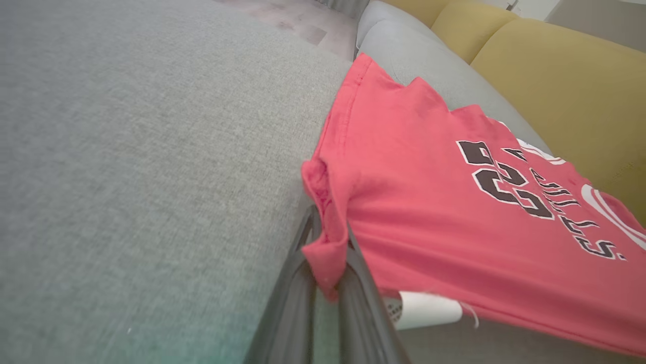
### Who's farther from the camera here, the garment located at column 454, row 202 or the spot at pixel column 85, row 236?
It's the garment located at column 454, row 202.

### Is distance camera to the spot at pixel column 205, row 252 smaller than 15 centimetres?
yep

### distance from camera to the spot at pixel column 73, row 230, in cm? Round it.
It's roughly 9 centimetres from the lens.

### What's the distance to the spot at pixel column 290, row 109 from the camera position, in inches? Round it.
Close to 8 inches.

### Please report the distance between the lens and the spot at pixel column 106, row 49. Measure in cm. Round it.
17 centimetres.

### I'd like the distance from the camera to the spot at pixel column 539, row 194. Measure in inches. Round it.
It's 10 inches away.

